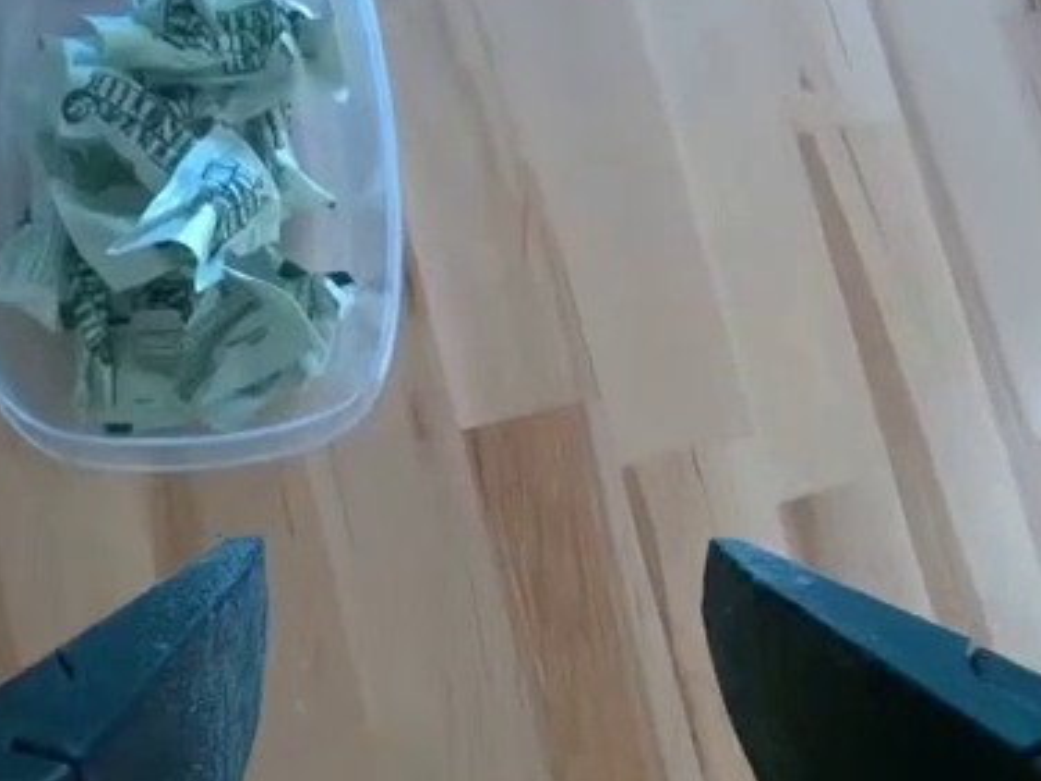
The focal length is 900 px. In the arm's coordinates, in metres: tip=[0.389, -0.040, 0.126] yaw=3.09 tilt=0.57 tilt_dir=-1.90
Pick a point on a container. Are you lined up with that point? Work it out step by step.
Container: pixel (366, 333)
Going straight down, the gripper lands at: (362, 578)
Error right in the picture ≈ 0.000 m
Error up in the picture ≈ 0.066 m
Picture right, in the arm's axes = (cos(yaw), sin(yaw)) = (cos(3.09), sin(3.09)) = (-0.999, 0.052)
Picture up, in the arm's axes = (-sin(yaw), cos(yaw)) = (-0.052, -0.999)
Move = error right × picture right + error up × picture up = 0.000 × (-0.999, 0.052) + 0.066 × (-0.052, -0.999) = (-0.003, -0.066) m
Goal = tip + move = (0.389, -0.040) + (-0.003, -0.066) = (0.386, -0.106) m
Length of the move = √((-0.003)² + (-0.066)²) = 0.066 m
Lined up (within 0.02 m)? 0.066 ≥ 0.02, so no
